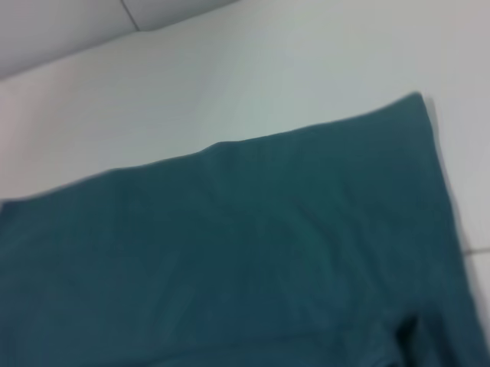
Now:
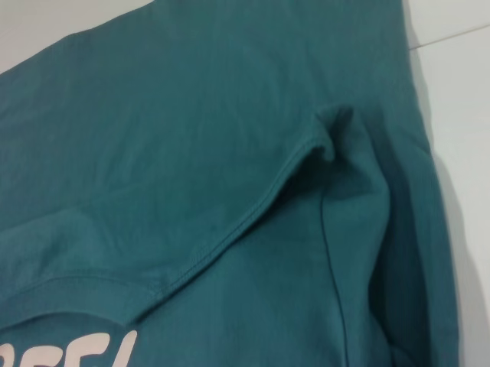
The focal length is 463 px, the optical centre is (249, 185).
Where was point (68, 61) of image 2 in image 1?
[111, 195]
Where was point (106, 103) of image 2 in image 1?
[149, 248]
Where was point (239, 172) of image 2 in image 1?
[291, 356]
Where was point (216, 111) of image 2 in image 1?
[265, 279]
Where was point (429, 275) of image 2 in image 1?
out of view
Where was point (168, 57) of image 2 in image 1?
[215, 211]
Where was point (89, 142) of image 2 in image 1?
[129, 289]
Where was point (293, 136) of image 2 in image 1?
[349, 326]
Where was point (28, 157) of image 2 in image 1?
[61, 294]
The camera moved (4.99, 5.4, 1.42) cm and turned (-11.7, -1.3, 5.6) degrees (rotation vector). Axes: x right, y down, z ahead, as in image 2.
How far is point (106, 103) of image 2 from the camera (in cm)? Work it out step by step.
Same point in image 1: (149, 248)
Lens distortion: small
With the camera's turn undone = (149, 248) rotated by (11.7, 1.3, -5.6) degrees = (163, 162)
Disparity in y = 162 - 103 = 59 px
Pixels from centre = 162 - 185 = -23 px
Depth = (focal length × move down - pixels from centre × move ahead) / disparity = (463 × 5.4 - (-23) × 1.42) / 59 = (2500.2 - (-32.66)) / 59 = 2532.86 / 59 = 42.9 cm
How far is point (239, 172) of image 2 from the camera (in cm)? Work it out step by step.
Same point in image 1: (291, 356)
Lens distortion: small
With the camera's turn undone = (291, 356) rotated by (11.7, 1.3, -5.6) degrees = (310, 250)
Disparity in y = 250 - 172 = 78 px
Pixels from centre = 250 - 185 = 65 px
Depth = (focal length × move down - pixels from centre × move ahead) / disparity = (463 × 5.4 - 65 × 1.42) / 78 = (2500.2 - 92.3) / 78 = 2407.9 / 78 = 30.9 cm
